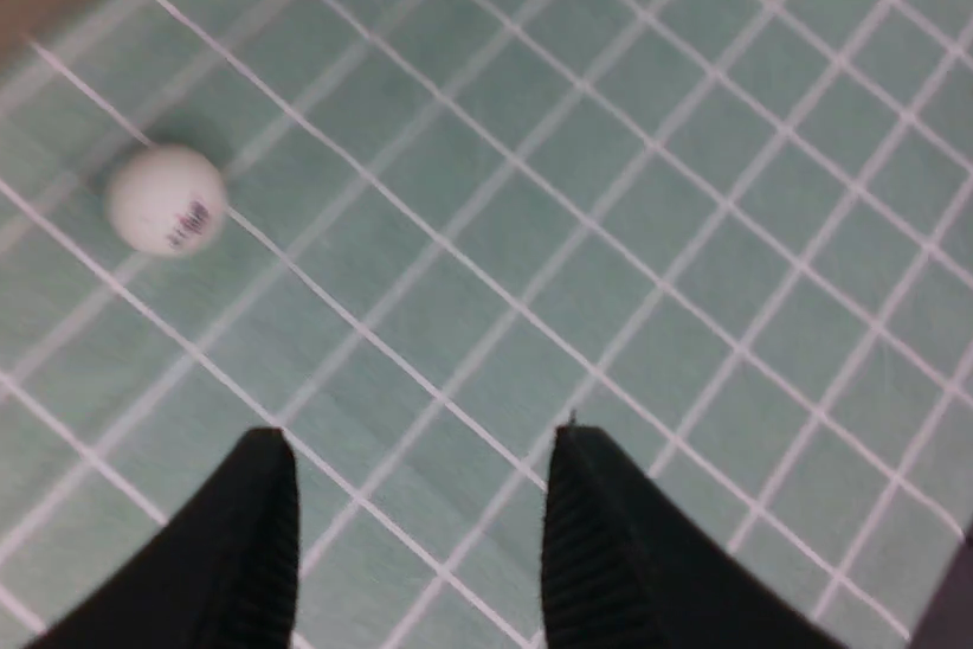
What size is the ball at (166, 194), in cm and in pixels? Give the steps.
True size ≈ 4.1 cm
Edges: (166, 146), (166, 255)
Size in the image = 255 - 146 = 109 px
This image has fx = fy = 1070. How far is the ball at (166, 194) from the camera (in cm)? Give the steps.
Distance = focal length * true size / size in the image = 1070 * 4.1 / 109 = 40.2 cm
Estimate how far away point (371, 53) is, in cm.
45.2
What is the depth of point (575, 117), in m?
0.458
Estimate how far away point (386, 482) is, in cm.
39.1
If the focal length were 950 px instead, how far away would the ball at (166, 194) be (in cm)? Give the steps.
Distance = focal length * true size / size in the image = 950 * 4.1 / 109 = 35.7 cm
